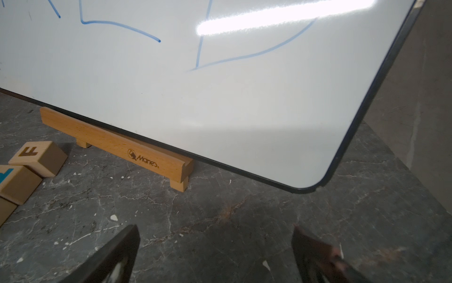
Depth of the whiteboard near (219, 98) from the viewer? Tell me briefly.
Answer:
About 138 mm.
